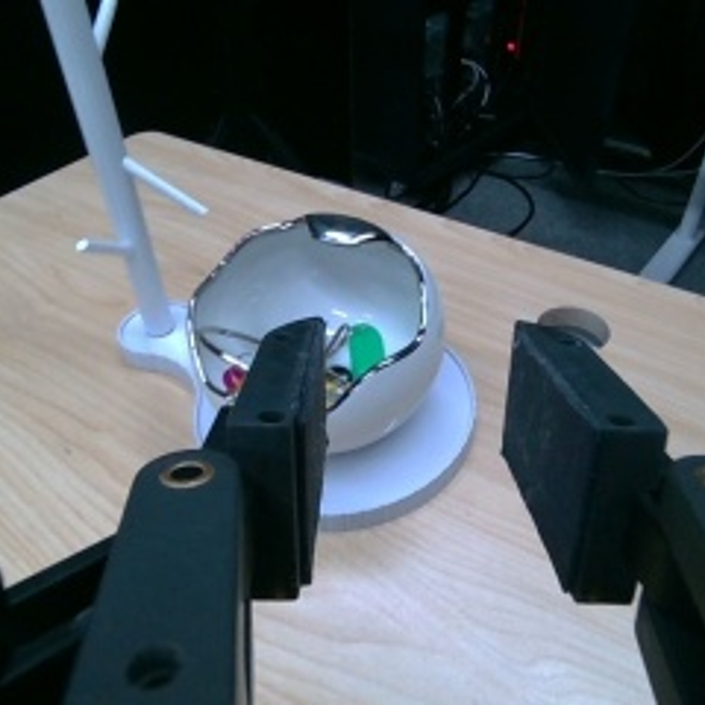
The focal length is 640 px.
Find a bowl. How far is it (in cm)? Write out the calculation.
Pixel: (321, 265)
Edge pixels: (206, 278), (437, 372)
Size in pixels = sqrt((437 - 206)^2 + (372 - 278)^2) = 249 px
Physical size ≈ 13.8 cm
Depth = focal length * physical size / size in pixels = 640 * 13.8 / 249 = 35.5 cm
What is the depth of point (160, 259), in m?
0.536
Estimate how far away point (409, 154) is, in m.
1.694
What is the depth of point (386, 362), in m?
0.296
